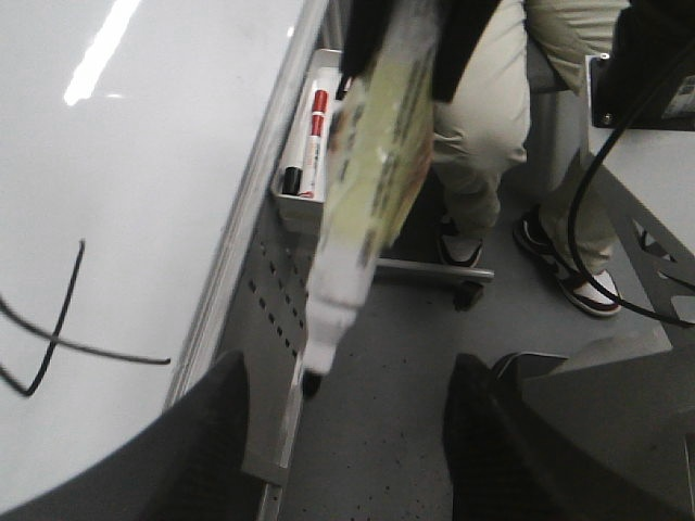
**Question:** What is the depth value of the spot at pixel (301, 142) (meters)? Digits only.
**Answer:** 0.546

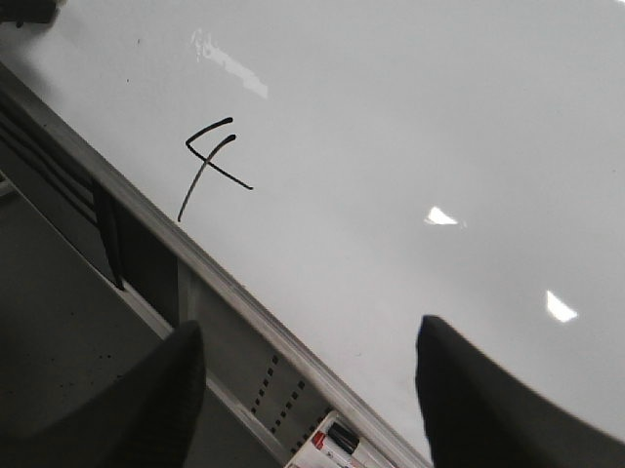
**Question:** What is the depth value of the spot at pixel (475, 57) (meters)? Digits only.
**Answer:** 0.315

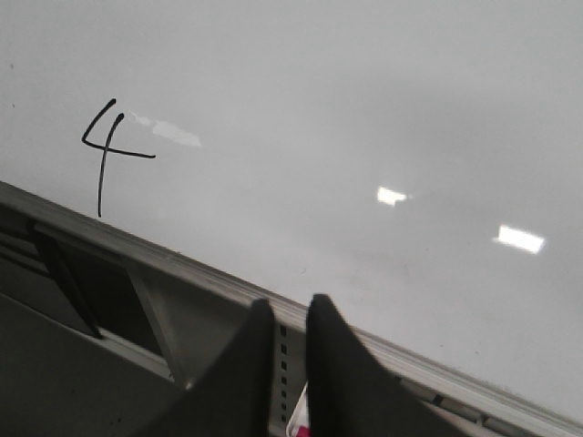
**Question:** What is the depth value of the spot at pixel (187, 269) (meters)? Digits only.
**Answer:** 0.360

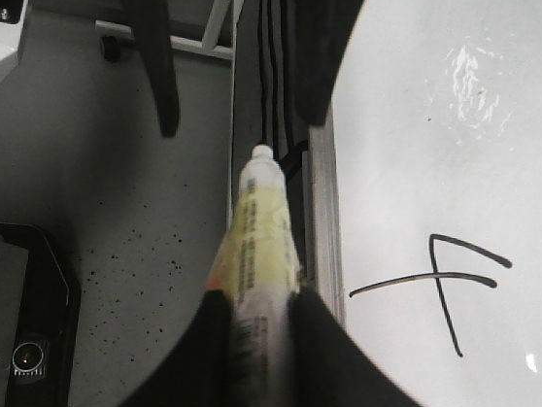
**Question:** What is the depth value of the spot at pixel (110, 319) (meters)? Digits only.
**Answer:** 1.048

